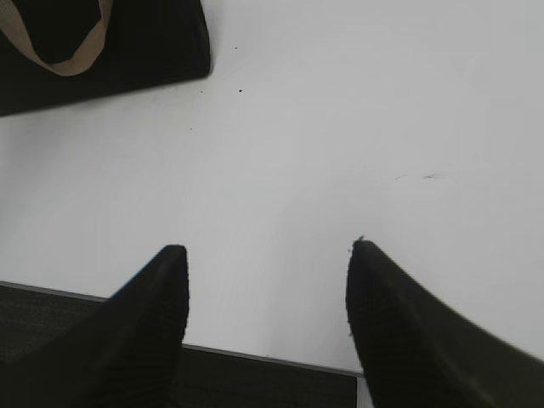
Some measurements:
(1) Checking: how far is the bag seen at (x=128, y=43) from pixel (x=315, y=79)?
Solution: 19.5 centimetres
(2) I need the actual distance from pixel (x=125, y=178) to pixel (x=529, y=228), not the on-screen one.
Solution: 35.8 centimetres
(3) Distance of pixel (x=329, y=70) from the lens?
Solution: 46.7 centimetres
